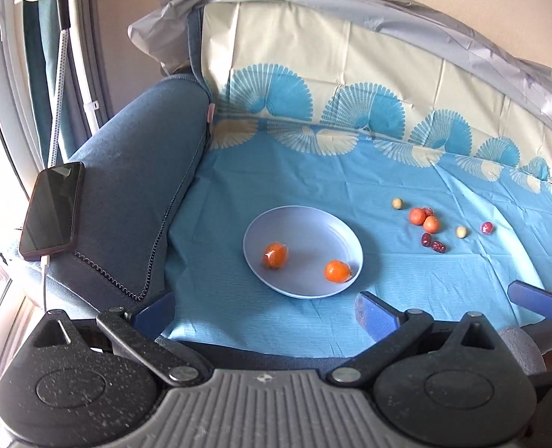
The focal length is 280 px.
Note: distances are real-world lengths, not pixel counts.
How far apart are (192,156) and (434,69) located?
74.4 centimetres

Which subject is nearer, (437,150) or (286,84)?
(286,84)

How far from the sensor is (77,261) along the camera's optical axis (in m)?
0.237

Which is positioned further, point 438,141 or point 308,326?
point 438,141

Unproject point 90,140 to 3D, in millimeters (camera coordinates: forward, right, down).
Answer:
(388, -321, -147)

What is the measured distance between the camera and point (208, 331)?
332 millimetres

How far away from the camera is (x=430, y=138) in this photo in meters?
0.769

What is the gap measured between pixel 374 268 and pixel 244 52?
624mm

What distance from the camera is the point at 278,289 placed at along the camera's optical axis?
39.3 cm

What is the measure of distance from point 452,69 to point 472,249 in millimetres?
566

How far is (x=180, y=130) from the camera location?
0.537m

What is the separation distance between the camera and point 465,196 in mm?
634

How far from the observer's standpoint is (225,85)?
2.249 ft

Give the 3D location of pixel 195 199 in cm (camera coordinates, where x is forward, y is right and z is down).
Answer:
(53.7, -16.1, -5.0)

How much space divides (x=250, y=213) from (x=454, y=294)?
1.359 feet

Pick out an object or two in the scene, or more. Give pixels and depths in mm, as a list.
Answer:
- backrest (349,75): 678 mm
- red fruit (487,227): 526 mm
- grey-blue sofa armrest (134,187): 360 mm
- phone (52,209): 251 mm
- pale blue plate (312,224): 503 mm

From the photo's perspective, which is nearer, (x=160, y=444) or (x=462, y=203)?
(x=160, y=444)

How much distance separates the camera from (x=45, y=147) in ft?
2.328
